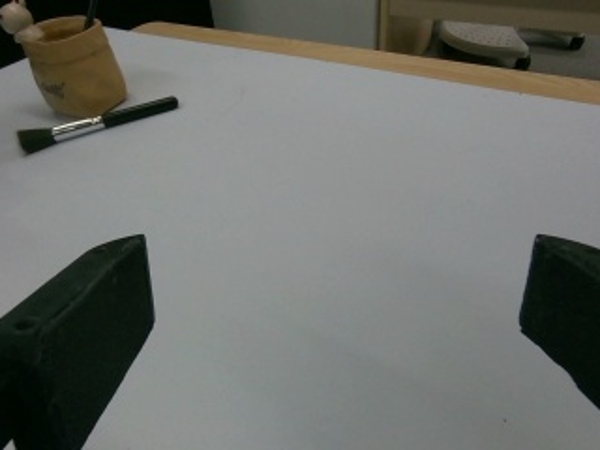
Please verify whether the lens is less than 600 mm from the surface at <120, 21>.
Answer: no
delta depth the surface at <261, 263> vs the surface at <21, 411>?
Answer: Looks like 189 mm.
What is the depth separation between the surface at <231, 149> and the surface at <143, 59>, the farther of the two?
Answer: 169 mm more distance.
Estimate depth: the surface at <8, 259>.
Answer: I'd say 270 mm.
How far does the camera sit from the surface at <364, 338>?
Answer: It's roughly 206 mm from the lens.
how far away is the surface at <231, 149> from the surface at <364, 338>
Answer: Estimated: 204 mm.
